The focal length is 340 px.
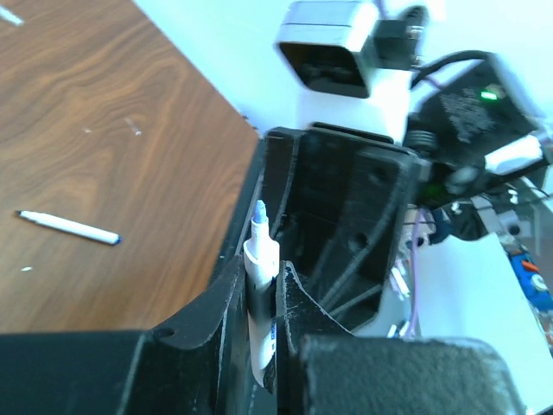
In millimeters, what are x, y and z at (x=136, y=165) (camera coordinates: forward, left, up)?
(395, 171, 53)

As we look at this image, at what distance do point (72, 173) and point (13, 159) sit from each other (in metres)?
0.047

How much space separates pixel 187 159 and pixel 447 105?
35.1cm

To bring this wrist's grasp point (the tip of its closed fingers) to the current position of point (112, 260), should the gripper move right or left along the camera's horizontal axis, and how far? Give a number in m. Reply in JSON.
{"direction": "left", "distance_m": 0.155}

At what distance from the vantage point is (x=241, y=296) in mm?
104

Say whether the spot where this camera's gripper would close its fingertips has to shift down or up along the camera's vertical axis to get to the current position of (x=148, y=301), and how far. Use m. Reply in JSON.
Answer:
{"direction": "down", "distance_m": 0.066}

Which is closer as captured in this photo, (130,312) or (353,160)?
(353,160)

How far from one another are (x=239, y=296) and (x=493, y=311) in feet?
8.062

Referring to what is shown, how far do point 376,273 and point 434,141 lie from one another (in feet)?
0.313

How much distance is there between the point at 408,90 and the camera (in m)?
0.167

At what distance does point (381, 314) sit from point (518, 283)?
1.904m

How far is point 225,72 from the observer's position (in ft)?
2.114

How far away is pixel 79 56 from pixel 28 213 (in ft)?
0.724

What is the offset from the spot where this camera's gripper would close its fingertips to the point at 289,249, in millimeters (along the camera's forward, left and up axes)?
(44, -12, 2)

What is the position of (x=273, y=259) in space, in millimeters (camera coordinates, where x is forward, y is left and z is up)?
(120, 3, -18)

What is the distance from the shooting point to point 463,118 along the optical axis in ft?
0.656

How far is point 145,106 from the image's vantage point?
44.8cm

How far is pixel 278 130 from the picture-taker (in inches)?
6.98

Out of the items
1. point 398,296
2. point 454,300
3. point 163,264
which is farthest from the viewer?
point 454,300

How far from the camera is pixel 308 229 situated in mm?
195

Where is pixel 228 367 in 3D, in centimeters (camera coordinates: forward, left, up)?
(7.7, 1.2, -3.6)

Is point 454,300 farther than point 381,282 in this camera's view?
Yes

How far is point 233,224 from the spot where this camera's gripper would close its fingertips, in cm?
34.4

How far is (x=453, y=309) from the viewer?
222.4 cm

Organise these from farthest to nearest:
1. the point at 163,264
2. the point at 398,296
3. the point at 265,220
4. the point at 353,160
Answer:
the point at 398,296 → the point at 163,264 → the point at 353,160 → the point at 265,220

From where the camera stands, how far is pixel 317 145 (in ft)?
0.574
